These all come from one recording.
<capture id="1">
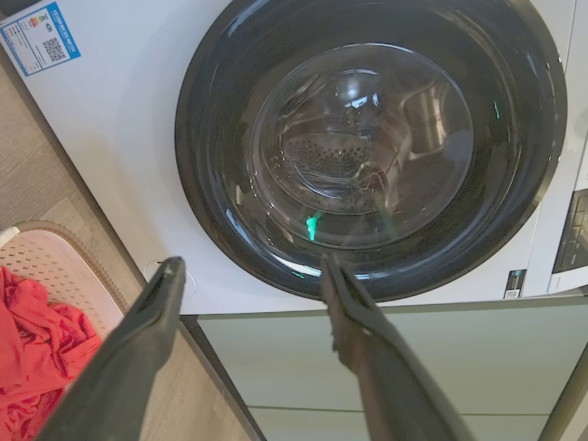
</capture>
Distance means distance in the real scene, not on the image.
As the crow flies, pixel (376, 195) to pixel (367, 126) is 11 cm.
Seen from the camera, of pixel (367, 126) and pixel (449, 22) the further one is pixel (367, 126).
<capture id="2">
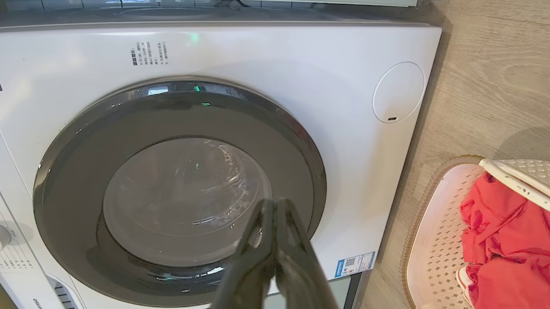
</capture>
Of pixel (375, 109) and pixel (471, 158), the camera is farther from pixel (375, 109).
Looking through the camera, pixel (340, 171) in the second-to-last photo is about 51 cm away.
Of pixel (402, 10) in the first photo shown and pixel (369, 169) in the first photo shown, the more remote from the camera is pixel (369, 169) in the first photo shown.
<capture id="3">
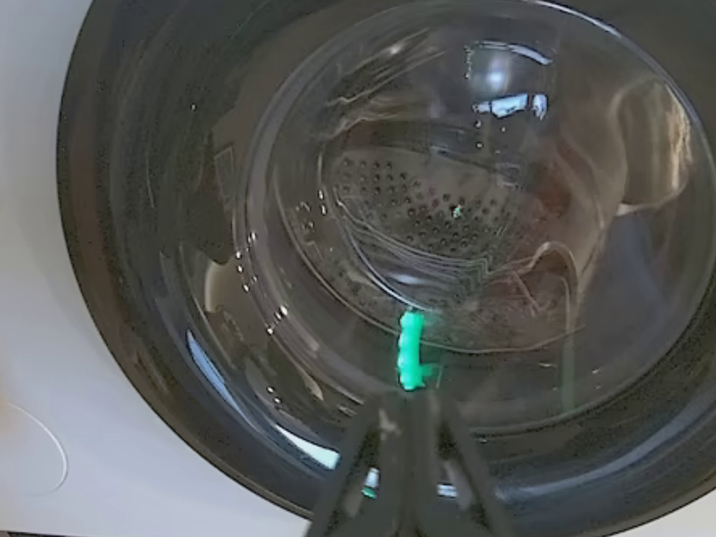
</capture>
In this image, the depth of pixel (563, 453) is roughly 53 cm.
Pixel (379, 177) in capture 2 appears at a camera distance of 65 cm.
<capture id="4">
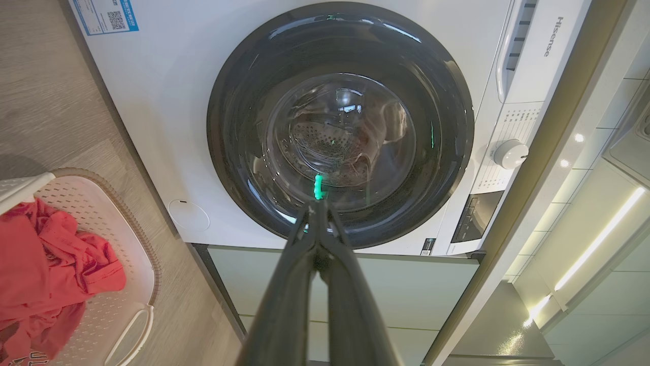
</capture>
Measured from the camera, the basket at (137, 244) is 42 cm away.
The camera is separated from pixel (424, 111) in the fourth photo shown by 41 cm.
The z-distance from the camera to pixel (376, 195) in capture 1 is 52 cm.
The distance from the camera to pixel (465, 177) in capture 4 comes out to 48 cm.
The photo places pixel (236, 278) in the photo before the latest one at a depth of 51 cm.
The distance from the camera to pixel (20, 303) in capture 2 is 56 cm.
